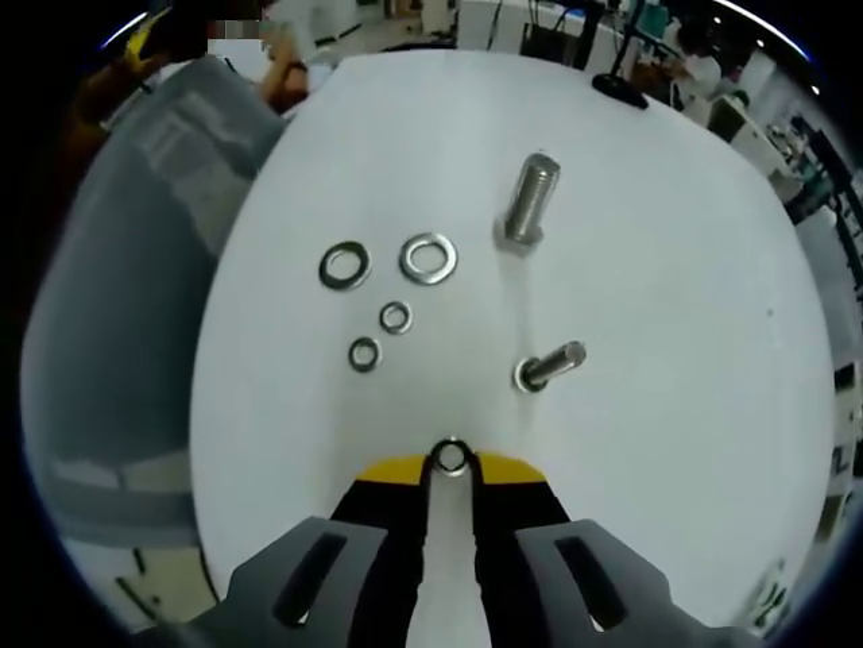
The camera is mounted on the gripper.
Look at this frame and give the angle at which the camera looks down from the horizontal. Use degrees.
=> 71°
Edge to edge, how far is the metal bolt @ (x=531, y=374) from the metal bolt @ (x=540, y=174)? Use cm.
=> 7 cm
